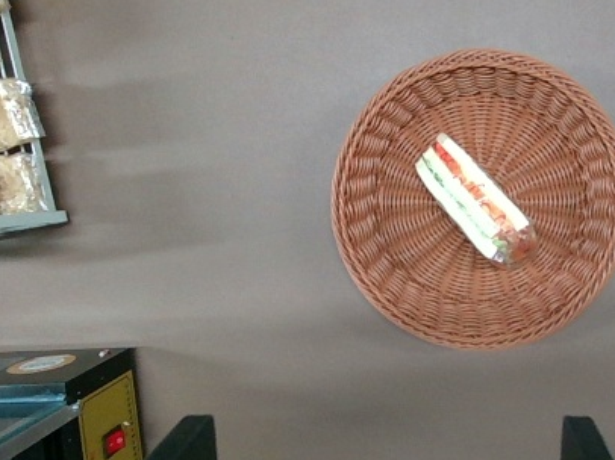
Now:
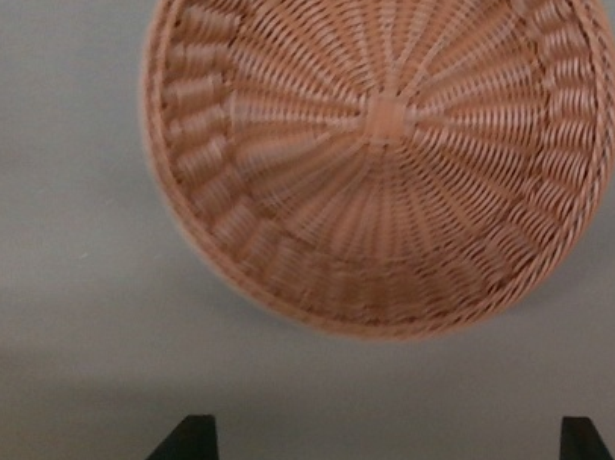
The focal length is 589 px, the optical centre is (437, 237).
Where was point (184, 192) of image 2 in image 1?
[352, 247]
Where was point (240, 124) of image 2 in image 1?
[385, 207]
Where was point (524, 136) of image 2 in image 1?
[571, 212]
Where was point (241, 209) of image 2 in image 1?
[384, 260]
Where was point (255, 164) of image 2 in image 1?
[392, 232]
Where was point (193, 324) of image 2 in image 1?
[344, 344]
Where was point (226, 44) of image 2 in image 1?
[379, 158]
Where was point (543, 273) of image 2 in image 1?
[586, 300]
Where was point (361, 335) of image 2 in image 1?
[462, 344]
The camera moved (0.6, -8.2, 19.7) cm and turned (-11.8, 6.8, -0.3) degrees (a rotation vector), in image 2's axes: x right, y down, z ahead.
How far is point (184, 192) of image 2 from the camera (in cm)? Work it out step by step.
Match in image 1: (352, 247)
Lens distortion: small
Without the rotation = (352, 247) rotated by (11.8, -6.8, 0.3) degrees = (277, 122)
Shift in x = 277 - 184 = 93 px
Pixels from centre = 277 - 437 = -160 px
Depth = (focal length * move right - pixels from centre * move ahead) / shift = (589 * 0.6 - (-160) * 19.7) / 93 = (353.4 - (-3152)) / 93 = 3505.4 / 93 = 37.7 cm
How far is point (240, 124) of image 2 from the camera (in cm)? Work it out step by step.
Match in image 1: (385, 207)
Lens distortion: small
Without the rotation = (385, 207) rotated by (11.8, -6.8, 0.3) degrees = (311, 80)
Shift in x = 311 - 240 = 71 px
Pixels from centre = 311 - 437 = -126 px
Depth = (focal length * move right - pixels from centre * move ahead) / shift = (589 * 0.6 - (-126) * 19.7) / 71 = (353.4 - (-2482.2)) / 71 = 2835.6 / 71 = 39.9 cm
